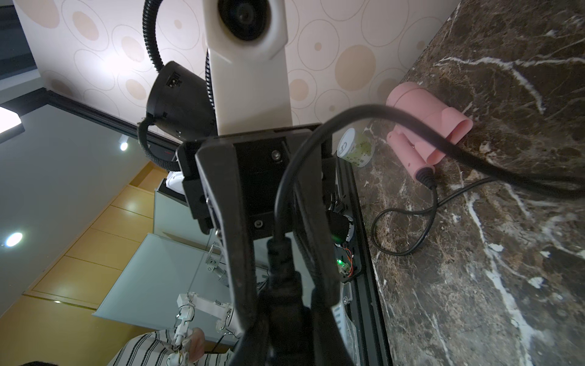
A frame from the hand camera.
Query: For the next grasp on the pink blow dryer, shift left or shift right?
A: right
B: left
Result: A: right
Query: Teleop check — nudging the hand 0.5 meters forward, would it still be short of the pink blow dryer?
A: Yes
B: No
Result: B: No
